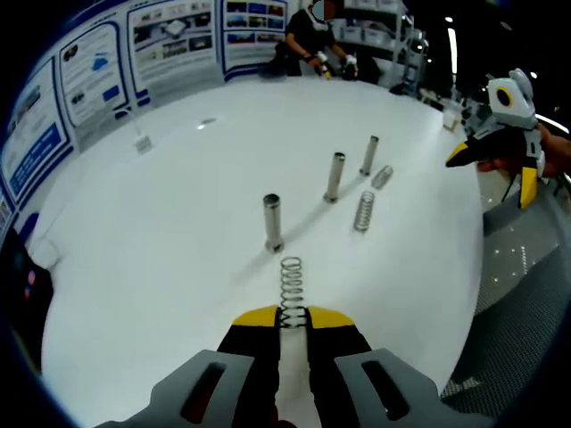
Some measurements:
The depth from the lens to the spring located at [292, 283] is 15 centimeters.
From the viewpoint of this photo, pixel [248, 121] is 38 centimeters away.
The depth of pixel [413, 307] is 13 centimeters.
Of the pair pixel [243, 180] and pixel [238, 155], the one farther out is pixel [238, 155].
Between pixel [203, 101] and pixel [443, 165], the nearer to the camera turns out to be pixel [443, 165].
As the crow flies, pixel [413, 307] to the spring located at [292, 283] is 11 centimeters.
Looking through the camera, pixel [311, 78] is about 103 centimeters away.
